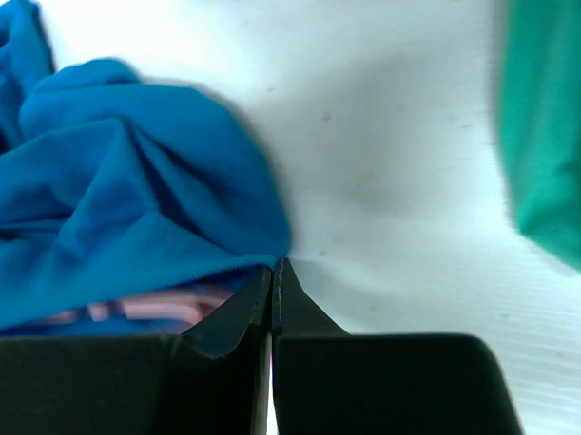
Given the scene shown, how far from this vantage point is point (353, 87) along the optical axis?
0.168m

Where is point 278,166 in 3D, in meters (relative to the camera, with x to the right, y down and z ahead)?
(-0.006, -0.026, 0.191)

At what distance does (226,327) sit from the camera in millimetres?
81

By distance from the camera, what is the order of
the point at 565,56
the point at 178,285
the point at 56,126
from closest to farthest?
the point at 565,56
the point at 178,285
the point at 56,126

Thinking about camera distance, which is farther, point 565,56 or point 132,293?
point 132,293

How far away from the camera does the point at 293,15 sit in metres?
0.179

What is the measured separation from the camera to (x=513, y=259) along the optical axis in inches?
5.58

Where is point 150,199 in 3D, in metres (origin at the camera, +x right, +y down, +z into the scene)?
(-0.073, -0.009, 0.195)

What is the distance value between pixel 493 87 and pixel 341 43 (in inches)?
2.65

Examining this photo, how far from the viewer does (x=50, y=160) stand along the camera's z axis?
0.219 metres

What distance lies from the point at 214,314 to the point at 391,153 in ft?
0.353

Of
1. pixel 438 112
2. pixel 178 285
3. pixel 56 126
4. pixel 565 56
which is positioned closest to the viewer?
pixel 565 56

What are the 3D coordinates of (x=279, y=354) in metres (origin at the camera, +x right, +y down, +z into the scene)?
(-0.001, 0.012, 0.033)

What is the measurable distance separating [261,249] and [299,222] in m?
0.023

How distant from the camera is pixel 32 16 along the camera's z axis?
28.3cm

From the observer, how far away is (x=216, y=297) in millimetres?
175

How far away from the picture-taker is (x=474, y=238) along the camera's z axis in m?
0.148

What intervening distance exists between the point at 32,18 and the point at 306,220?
0.894 ft

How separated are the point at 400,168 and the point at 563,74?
63 millimetres

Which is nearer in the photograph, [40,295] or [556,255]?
[556,255]

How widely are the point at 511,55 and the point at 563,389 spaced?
123 millimetres

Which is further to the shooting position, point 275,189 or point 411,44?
point 275,189

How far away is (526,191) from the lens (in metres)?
0.132
